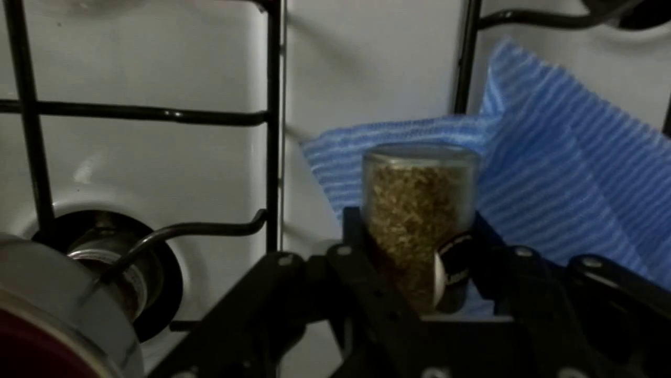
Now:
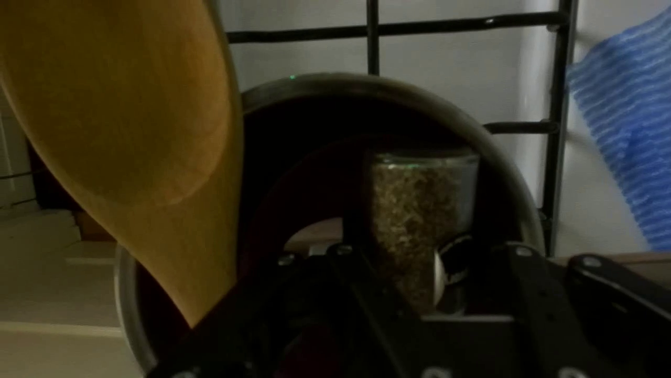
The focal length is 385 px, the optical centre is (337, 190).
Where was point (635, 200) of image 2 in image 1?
hidden
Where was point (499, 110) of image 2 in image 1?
[227, 193]
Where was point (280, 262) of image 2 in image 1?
on the gripper
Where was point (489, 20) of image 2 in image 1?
[171, 112]
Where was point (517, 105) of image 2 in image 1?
[244, 189]
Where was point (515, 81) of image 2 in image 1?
[241, 165]
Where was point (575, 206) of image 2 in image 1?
hidden
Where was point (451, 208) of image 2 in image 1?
moved
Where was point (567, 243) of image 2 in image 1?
hidden
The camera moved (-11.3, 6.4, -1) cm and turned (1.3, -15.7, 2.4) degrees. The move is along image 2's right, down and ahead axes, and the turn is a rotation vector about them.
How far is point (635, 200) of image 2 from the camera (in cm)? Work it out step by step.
Match in image 1: hidden, so can't triangulate
Depth ≈ 24.4 cm
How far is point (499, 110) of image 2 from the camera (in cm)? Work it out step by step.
Match in image 1: (227, 193)
Lens distortion: small
Corrected for the turn = (227, 193) rotated by (-1.3, 15.7, -2.4) degrees = (336, 204)
Parallax in x = 336 − 499 = -163 px
Pixels from centre = 336 − 337 = -1 px
Depth = (focal length × move right − pixels from centre × move ahead) ÷ parallax = (385 × (-11.3) − (-1) × (-1)) ÷ (-163) = (-4350.5 − 1) ÷ (-163) = -4351.5 ÷ (-163) = 26.7 cm
